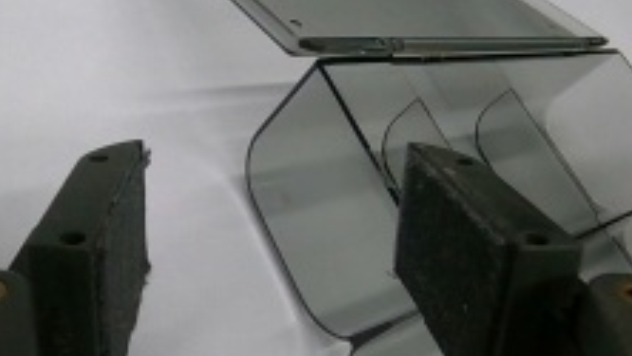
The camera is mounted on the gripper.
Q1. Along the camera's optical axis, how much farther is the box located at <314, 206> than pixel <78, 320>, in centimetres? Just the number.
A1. 8.1

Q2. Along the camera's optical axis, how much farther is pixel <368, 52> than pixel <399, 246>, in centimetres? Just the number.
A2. 4.2

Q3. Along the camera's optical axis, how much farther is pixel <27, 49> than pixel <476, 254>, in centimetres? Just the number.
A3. 6.9

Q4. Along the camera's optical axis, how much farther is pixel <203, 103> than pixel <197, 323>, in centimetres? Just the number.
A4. 3.9

